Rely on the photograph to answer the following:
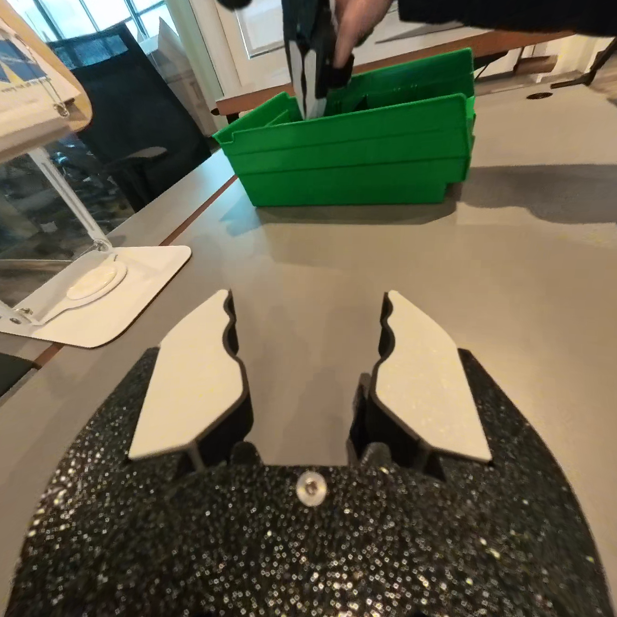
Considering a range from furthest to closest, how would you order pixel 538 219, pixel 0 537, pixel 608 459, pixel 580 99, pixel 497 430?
pixel 580 99 > pixel 538 219 > pixel 0 537 > pixel 608 459 > pixel 497 430

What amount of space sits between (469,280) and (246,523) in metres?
0.229

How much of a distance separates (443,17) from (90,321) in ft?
1.564

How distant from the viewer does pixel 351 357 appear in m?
0.189

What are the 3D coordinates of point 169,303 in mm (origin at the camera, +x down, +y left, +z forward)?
(-6, 153, 283)

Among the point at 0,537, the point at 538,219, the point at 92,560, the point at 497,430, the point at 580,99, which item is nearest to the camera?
the point at 92,560

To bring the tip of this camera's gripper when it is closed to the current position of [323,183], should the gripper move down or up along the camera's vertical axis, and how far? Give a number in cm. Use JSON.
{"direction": "up", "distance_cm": 14.8}

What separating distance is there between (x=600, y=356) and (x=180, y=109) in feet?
4.820

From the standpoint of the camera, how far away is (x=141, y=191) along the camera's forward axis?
0.829m

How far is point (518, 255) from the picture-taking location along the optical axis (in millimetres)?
219

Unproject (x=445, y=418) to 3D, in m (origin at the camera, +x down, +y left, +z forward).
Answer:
(0.028, -0.036, 0.067)

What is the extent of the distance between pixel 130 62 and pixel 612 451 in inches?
60.46

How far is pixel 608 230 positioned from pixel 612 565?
239mm

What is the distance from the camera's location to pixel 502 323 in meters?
0.181

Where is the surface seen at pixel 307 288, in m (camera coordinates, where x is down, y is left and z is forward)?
(-0.019, 0.001, 0.251)

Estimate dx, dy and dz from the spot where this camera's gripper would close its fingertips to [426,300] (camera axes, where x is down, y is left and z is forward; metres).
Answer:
(0.003, -0.095, 0.065)

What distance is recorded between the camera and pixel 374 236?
0.283 metres

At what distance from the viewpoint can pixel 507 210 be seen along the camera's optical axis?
26.3 cm

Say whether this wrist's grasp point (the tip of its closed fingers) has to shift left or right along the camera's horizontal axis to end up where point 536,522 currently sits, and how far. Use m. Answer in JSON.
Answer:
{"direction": "right", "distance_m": 0.043}

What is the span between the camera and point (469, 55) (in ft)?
1.065

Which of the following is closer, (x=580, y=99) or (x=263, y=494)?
(x=263, y=494)

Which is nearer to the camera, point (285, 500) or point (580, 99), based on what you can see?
point (285, 500)

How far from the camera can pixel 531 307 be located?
0.184m

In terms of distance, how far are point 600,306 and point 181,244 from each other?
43.9cm

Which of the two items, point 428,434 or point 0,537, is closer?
point 428,434

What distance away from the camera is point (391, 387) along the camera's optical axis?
0.246 ft

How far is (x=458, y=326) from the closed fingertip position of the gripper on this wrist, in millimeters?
118
